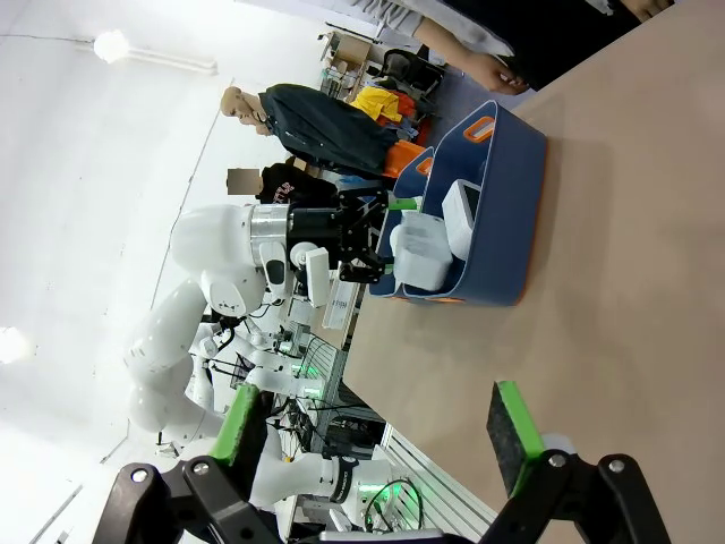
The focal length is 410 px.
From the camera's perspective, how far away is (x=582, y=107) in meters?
0.452

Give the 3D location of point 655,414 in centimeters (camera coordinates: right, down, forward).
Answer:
(23.6, 10.9, 26.1)

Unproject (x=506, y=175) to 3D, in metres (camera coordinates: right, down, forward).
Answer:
(0.180, -0.131, 0.482)

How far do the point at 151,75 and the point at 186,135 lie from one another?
0.895 meters

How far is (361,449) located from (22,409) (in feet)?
12.199

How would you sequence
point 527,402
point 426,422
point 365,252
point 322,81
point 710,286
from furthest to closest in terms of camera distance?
1. point 322,81
2. point 426,422
3. point 365,252
4. point 527,402
5. point 710,286

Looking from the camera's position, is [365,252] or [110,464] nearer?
[365,252]

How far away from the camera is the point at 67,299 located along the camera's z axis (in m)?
3.419

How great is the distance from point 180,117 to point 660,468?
4.636 meters

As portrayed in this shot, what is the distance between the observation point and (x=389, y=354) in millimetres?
895

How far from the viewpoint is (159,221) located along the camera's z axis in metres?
3.785

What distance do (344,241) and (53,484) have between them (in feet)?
13.573

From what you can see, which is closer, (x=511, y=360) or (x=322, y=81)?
(x=511, y=360)

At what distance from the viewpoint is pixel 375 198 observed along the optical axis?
54.9 centimetres

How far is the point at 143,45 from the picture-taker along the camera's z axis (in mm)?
3574

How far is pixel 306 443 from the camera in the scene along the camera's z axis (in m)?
2.125

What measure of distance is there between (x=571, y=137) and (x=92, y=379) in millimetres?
4446

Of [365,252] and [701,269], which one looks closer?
[701,269]

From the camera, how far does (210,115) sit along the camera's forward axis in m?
3.975

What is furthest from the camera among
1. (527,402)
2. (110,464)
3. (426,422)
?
(110,464)

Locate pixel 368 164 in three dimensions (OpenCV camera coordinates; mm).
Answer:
(26, -601, 2093)

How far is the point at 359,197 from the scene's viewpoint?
0.559m

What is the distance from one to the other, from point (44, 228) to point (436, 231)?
4.418m
